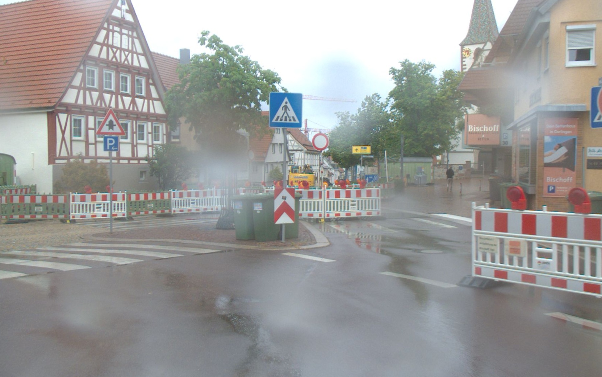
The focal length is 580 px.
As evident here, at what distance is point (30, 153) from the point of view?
3061cm

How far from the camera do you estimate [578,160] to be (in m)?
18.4

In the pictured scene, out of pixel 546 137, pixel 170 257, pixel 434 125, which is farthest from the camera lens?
pixel 434 125

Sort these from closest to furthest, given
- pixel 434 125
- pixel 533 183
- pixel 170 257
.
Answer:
pixel 170 257
pixel 533 183
pixel 434 125

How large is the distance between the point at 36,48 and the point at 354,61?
27.0 m

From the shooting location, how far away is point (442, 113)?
58707mm

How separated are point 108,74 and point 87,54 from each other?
7.78ft

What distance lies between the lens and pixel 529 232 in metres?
7.55

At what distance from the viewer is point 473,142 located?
32.7 m

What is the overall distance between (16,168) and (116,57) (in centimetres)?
842

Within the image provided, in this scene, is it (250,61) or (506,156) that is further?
(506,156)

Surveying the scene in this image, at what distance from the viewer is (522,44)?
2321cm

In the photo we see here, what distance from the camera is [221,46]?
17.1 m

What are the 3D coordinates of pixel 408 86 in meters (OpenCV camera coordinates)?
(10.99, -9.92, 59.92)

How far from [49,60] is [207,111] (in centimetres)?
1893

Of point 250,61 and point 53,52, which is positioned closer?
point 250,61

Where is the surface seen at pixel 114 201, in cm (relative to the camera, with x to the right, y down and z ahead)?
(-737, 49, 2299)

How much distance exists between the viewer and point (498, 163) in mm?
38559

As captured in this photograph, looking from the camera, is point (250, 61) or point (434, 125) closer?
point (250, 61)

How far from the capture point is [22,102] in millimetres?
31013

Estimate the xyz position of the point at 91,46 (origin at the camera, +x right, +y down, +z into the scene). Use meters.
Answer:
(-11.32, -7.32, 31.38)

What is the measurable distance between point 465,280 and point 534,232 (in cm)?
118

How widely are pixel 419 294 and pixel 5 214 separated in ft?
62.2
